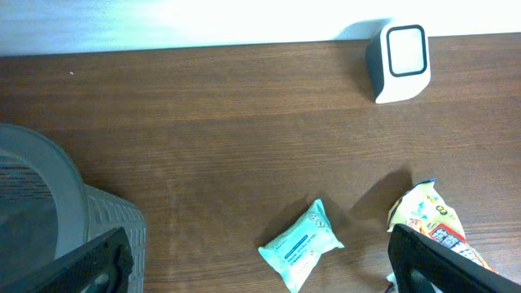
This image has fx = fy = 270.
To face the teal packet head-on, the hand should translate 1.9 inches right and 10.3 inches down.
Projected onto the approach axis, the distance from the fingertips to the teal packet comes to 9.0 inches.
